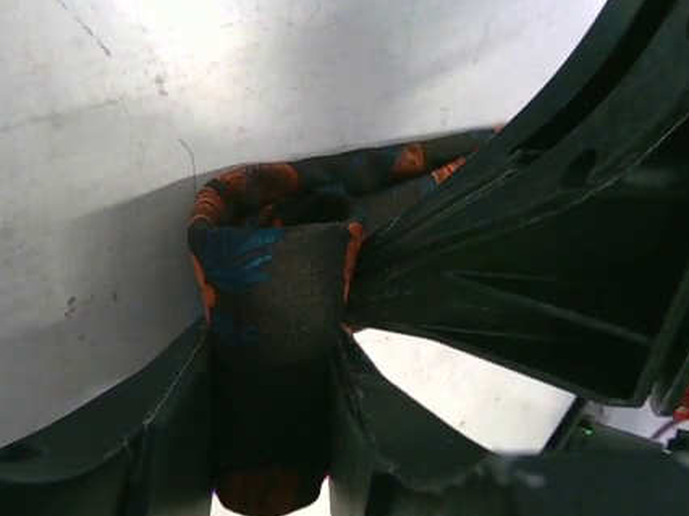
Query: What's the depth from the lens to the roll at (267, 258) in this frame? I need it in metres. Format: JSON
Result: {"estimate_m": 0.116}
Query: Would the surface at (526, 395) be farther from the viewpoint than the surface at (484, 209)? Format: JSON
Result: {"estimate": true}
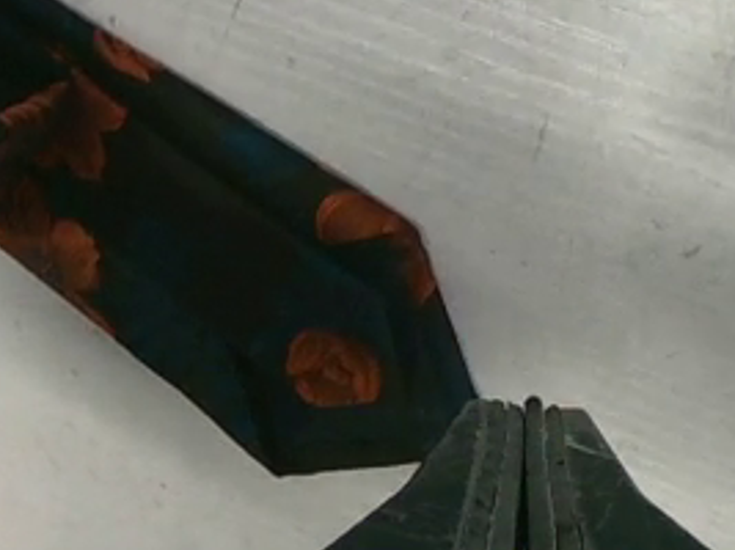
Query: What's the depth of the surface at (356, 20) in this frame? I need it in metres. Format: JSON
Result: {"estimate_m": 0.213}
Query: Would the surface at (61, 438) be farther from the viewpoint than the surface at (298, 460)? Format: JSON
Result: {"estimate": true}
